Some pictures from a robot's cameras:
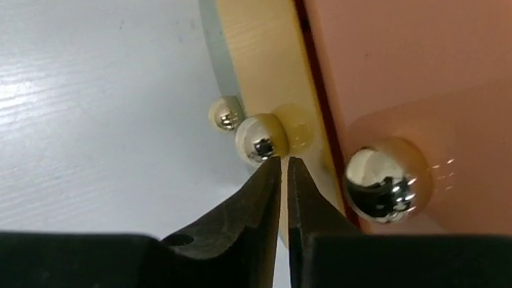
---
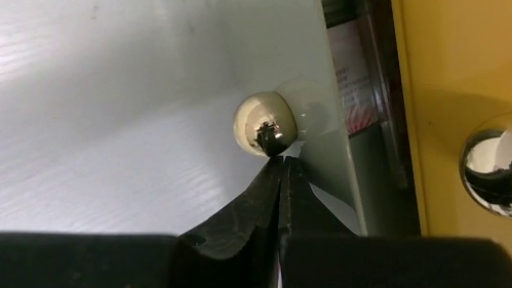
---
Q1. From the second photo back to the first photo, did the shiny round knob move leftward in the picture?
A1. No.

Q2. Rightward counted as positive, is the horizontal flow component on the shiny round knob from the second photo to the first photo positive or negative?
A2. Positive.

